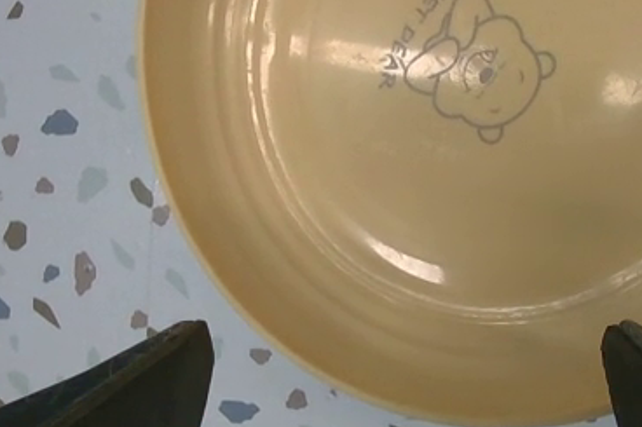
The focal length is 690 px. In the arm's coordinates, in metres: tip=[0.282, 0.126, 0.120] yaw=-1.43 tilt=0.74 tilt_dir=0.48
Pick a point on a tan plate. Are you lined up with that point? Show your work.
Tan plate: pixel (498, 91)
Going straight down, the gripper lands at: (464, 278)
Offset right in the picture: about 0.009 m
Offset up in the picture: about 0.055 m
Picture right, in the arm's axes = (cos(yaw), sin(yaw)) = (cos(-1.43), sin(-1.43)) = (0.140, -0.990)
Picture up, in the arm's axes = (-sin(yaw), cos(yaw)) = (0.990, 0.140)
Move = offset right * picture right + offset up * picture up = 0.009 * (0.140, -0.990) + 0.055 * (0.990, 0.140) = (0.056, -0.001) m
Goal = tip + move = (0.282, 0.126) + (0.056, -0.001) = (0.338, 0.125) m
Distance to move = sqrt(0.056^2 + (-0.001)^2) = 0.056 m
Lined up (within 0.02 m)? 0.056 >= 0.02, so no
